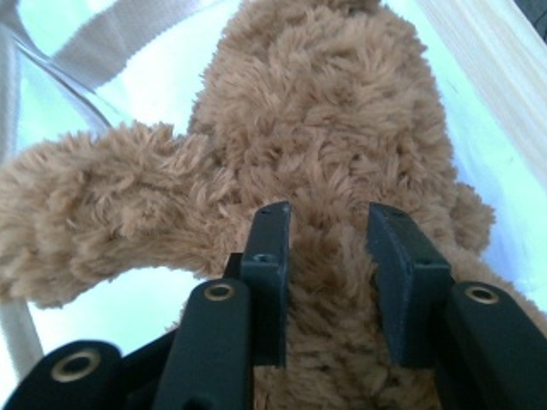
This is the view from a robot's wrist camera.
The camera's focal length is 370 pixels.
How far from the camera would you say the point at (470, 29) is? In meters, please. 0.307 m or so.
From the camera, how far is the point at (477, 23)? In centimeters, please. Its depth is about 30.8 cm.
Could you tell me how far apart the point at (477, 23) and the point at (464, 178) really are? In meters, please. 0.140 m
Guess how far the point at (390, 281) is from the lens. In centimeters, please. Approximately 8.2 cm.
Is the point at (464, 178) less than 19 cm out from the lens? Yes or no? No
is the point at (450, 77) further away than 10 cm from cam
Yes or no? Yes
